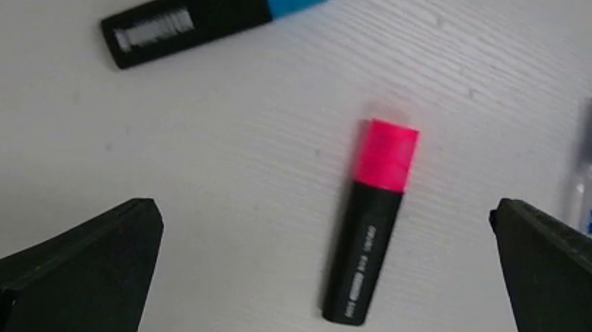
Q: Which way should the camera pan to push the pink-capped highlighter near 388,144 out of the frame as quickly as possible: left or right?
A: left
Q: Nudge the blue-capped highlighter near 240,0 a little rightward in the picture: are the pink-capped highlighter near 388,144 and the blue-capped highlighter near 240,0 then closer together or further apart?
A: closer together
